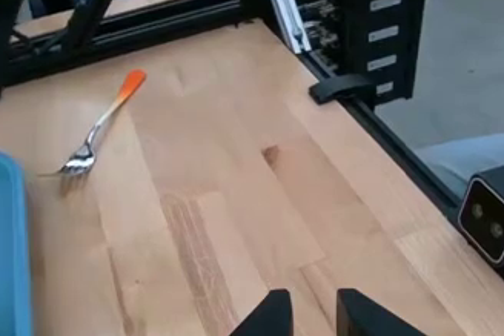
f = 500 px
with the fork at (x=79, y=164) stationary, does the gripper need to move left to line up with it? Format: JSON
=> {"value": true}
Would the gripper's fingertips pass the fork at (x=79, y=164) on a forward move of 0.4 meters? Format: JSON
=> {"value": true}
